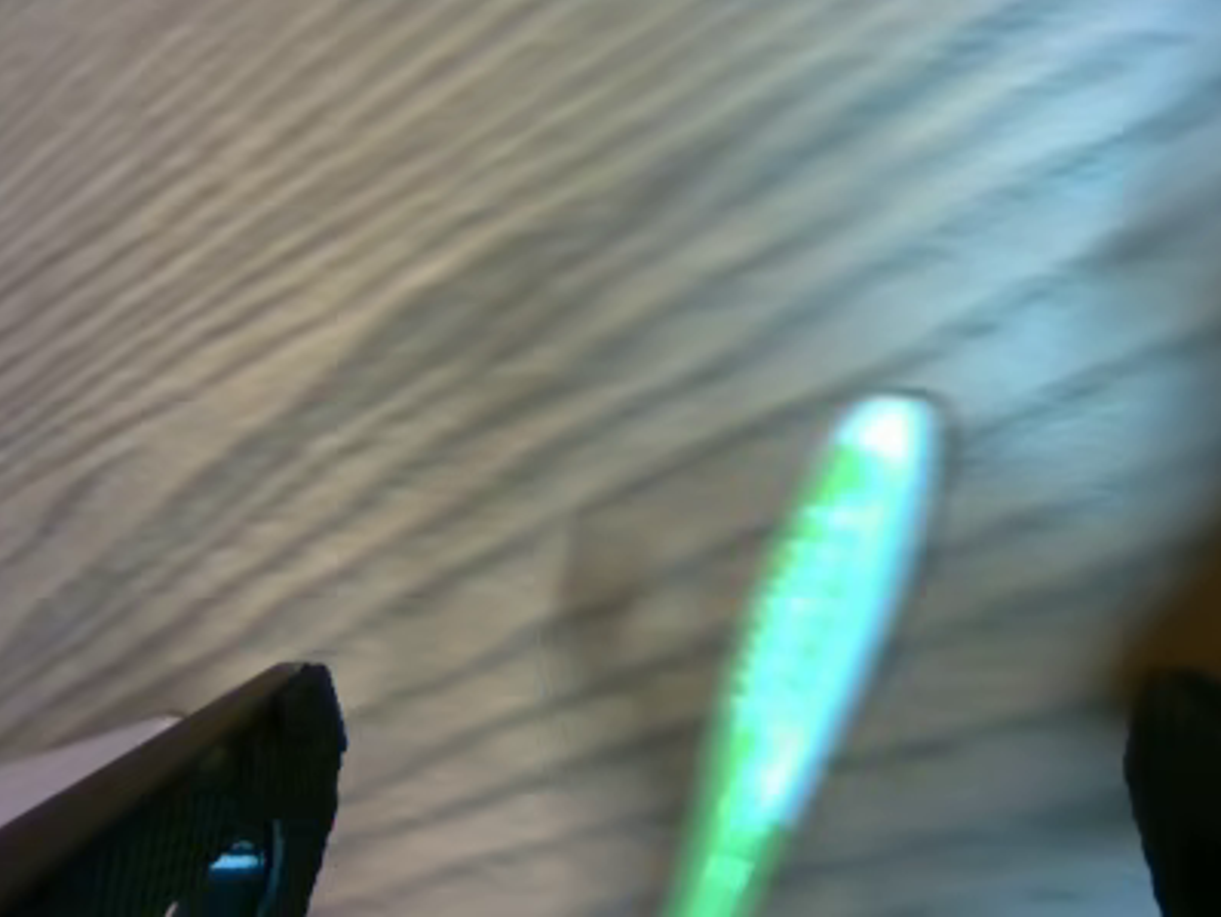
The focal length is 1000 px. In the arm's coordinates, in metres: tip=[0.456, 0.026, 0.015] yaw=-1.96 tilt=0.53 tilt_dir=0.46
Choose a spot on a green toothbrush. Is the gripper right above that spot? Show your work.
Green toothbrush: at (848, 538)
Where the gripper would land: (802, 643)
Error right in the picture: about 0.005 m
Error up in the picture: about 0.013 m
Picture right, in the arm's axes = (cos(yaw), sin(yaw)) = (cos(-1.96), sin(-1.96)) = (-0.379, -0.925)
Picture up, in the arm's axes = (-sin(yaw), cos(yaw)) = (0.925, -0.379)
Move = error right * picture right + error up * picture up = 0.005 * (-0.379, -0.925) + 0.013 * (0.925, -0.379) = (0.010, -0.010) m
New position = tip + move = (0.456, 0.026) + (0.010, -0.010) = (0.466, 0.016) m
Distance to move = sqrt(0.010^2 + (-0.010)^2) = 0.014 m
Lined up (within 0.02 m)? 0.014 < 0.02, so yes
